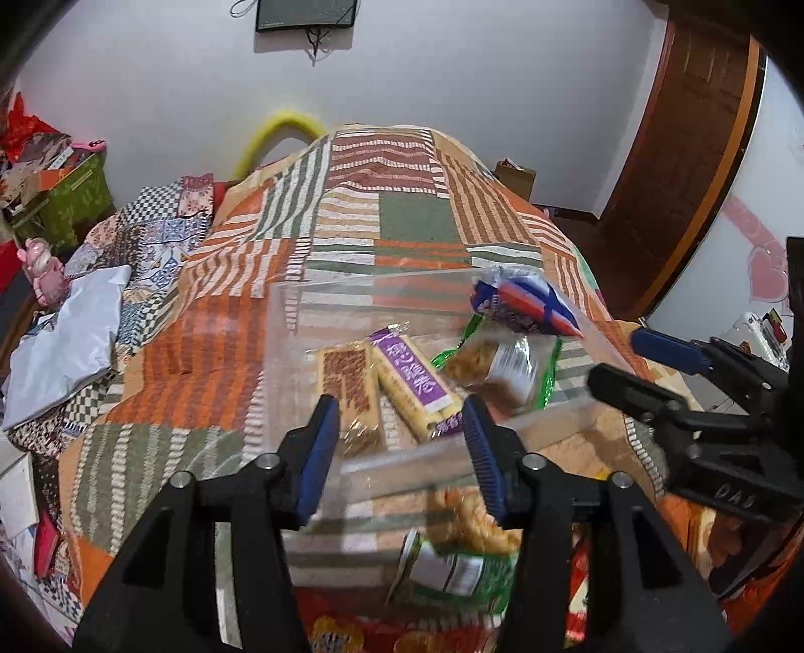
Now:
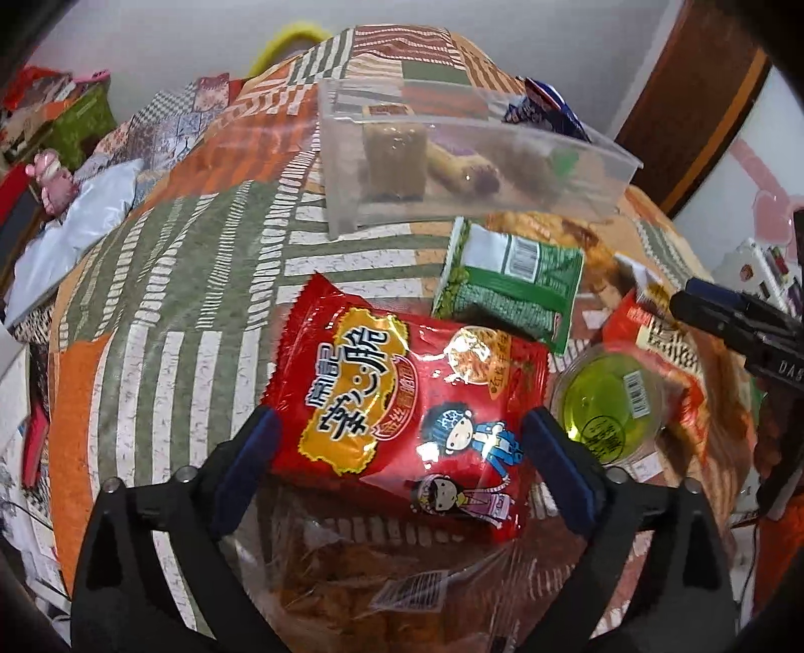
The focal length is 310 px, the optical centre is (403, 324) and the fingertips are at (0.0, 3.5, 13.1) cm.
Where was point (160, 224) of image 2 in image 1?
[141, 455]
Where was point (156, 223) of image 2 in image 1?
[137, 452]
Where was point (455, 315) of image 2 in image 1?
[406, 603]
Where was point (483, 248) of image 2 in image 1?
[429, 570]
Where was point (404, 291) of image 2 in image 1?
[364, 579]
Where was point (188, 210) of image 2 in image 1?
[165, 448]
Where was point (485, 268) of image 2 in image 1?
[429, 586]
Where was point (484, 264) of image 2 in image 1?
[429, 582]
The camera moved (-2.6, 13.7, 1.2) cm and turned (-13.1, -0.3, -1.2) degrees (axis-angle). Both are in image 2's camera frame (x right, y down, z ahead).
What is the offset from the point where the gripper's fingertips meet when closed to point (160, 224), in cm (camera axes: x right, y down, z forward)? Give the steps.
Same point in image 1: (141, 455)
Lens distortion: too large to triangulate
Estimated depth ≈ 17.3 cm
Right of the camera ≈ -18.6 cm
Down from the camera ≈ -7.7 cm
From the fingertips = (right, down, depth) - fingertips = (-18.6, -7.7, 17.3) - (0.0, 3.5, 13.1) = (-18.6, -11.2, 4.2) cm
Is that point where the fingertips would close? no
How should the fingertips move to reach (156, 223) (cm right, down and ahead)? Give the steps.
Same point in image 1: (137, 452)
Lens distortion: too large to triangulate
Estimated depth ≈ 17.3 cm
Right of the camera ≈ -19.2 cm
Down from the camera ≈ -7.9 cm
From the fingertips = (right, down, depth) - fingertips = (-19.2, -7.9, 17.3) - (0.0, 3.5, 13.1) = (-19.2, -11.4, 4.2) cm
Is that point where the fingertips would close? no
